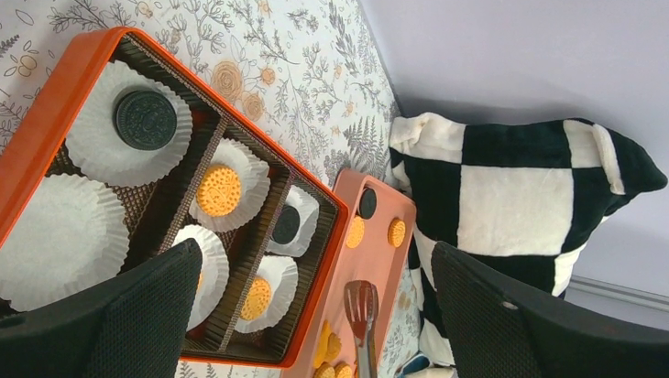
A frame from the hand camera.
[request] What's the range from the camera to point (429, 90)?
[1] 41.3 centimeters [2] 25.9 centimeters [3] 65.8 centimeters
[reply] 3
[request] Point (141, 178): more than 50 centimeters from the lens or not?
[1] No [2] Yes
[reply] 1
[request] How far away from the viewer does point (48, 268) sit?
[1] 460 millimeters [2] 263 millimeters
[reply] 2
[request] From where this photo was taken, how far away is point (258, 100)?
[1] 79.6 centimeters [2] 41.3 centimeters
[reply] 2
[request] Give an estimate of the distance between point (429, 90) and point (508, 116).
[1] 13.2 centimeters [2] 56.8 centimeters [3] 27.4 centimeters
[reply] 1
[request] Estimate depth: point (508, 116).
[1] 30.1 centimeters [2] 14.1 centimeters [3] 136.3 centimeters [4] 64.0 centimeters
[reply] 4
